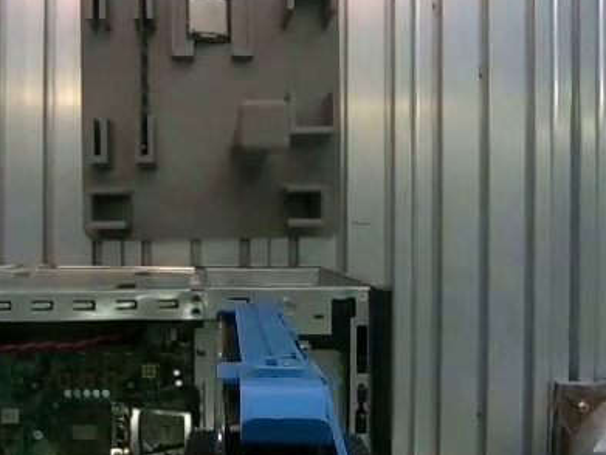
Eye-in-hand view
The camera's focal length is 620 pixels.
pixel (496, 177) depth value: 531 millimetres.
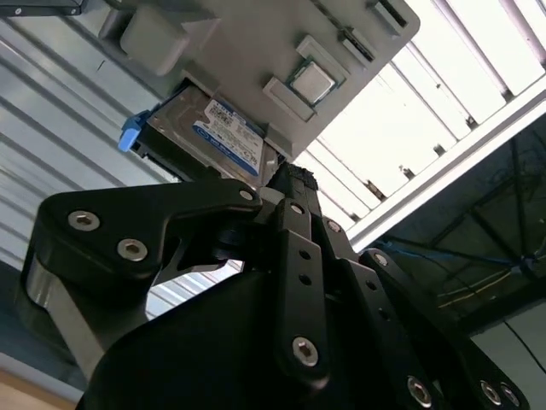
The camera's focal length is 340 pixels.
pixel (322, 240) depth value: 123 millimetres.
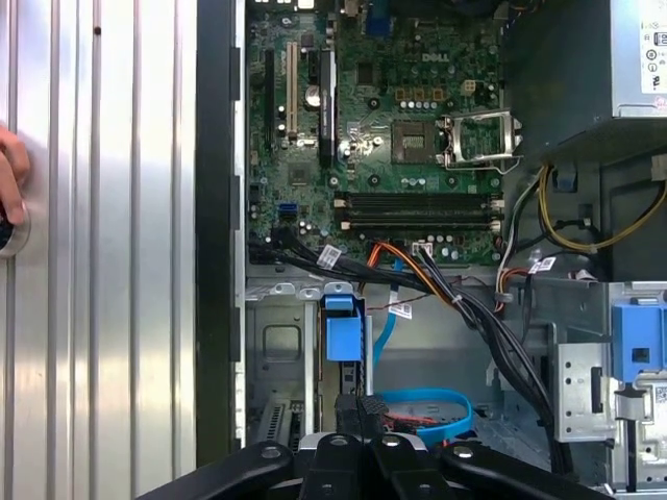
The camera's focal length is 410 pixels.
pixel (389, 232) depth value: 390 millimetres.
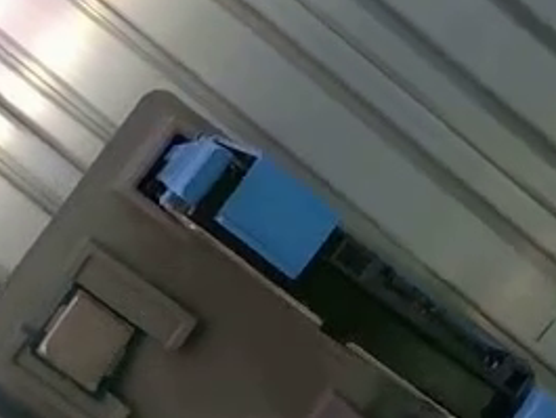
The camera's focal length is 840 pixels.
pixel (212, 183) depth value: 210 millimetres.
